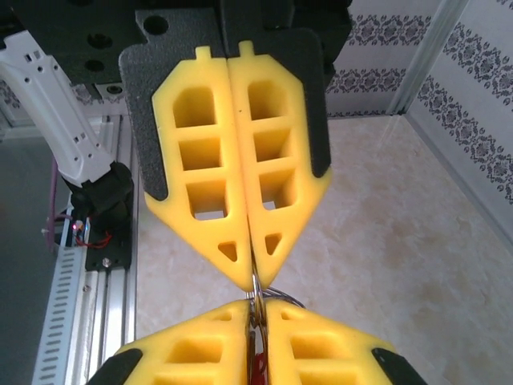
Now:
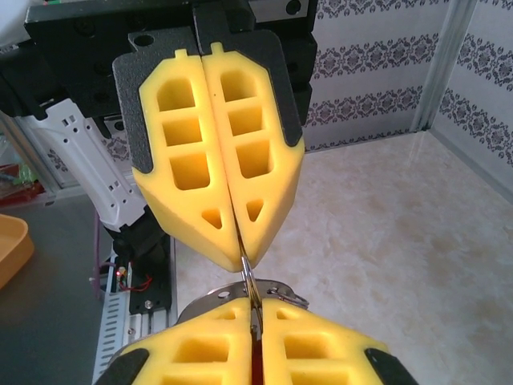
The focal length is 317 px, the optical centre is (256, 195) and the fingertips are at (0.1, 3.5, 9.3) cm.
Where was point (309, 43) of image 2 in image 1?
[342, 23]
